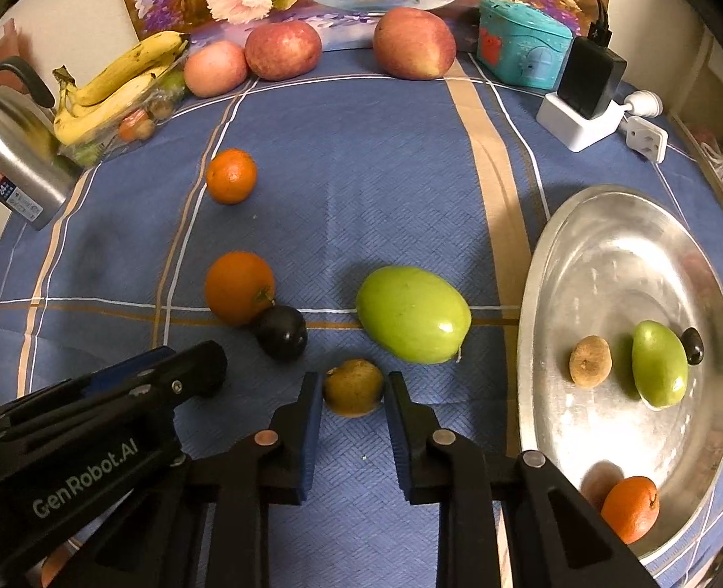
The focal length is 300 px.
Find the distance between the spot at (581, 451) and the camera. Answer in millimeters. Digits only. 112
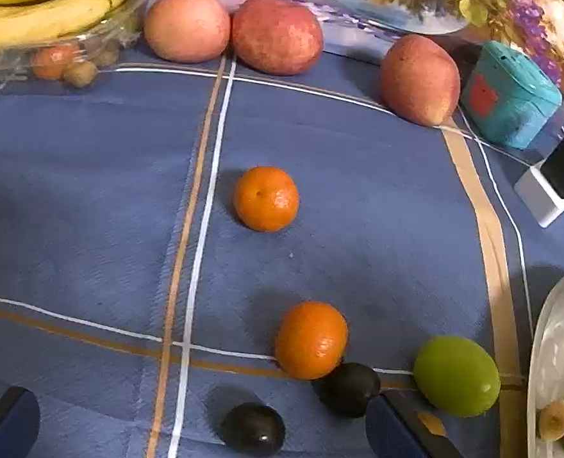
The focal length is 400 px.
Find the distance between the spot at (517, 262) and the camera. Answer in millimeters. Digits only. 262
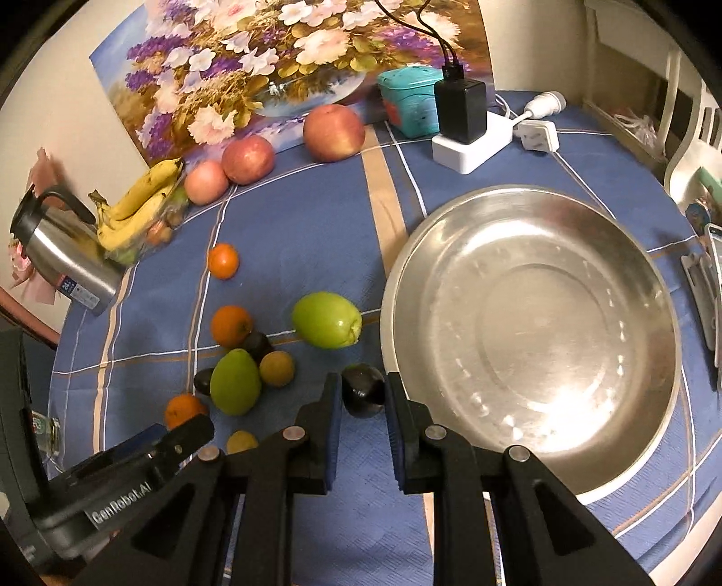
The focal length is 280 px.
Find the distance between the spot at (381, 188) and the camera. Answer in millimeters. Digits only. 258
